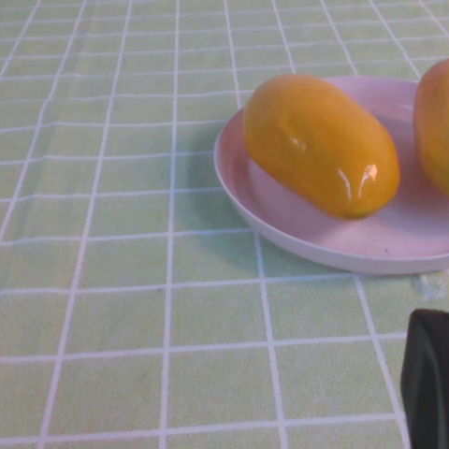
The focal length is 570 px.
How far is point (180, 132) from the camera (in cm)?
40.3
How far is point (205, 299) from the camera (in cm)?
28.6
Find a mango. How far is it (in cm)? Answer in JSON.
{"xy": [315, 140], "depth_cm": 29.8}
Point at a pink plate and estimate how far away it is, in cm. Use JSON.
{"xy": [421, 233], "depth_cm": 31.5}
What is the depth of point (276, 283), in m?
0.29
